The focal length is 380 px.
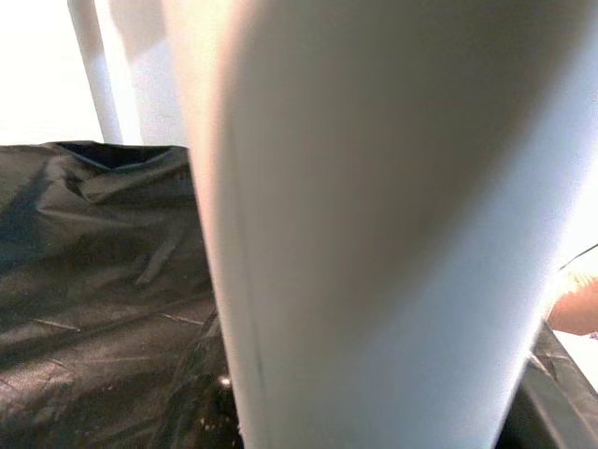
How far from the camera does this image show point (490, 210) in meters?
0.050

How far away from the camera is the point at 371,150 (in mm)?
46

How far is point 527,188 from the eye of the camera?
52 millimetres

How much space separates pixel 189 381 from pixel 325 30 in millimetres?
55

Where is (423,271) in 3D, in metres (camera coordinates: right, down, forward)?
(0.016, 0.007, 0.049)

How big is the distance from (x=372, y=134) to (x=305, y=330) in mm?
27

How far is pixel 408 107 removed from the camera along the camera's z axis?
0.045 metres

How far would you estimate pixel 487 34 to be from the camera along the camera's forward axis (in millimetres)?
44

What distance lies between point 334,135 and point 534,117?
0.027 m

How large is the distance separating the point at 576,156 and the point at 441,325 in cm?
3.3

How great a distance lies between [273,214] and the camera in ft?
0.167

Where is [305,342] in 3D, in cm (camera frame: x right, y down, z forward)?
(0.1, 1.7, 5.3)

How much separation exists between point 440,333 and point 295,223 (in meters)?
0.025

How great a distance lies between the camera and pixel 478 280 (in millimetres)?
52

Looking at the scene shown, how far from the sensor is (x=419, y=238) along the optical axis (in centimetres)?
4.8

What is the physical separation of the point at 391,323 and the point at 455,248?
1.3 centimetres

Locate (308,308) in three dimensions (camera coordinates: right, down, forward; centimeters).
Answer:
(0.1, 1.2, 5.1)

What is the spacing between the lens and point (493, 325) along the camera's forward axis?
0.055 m
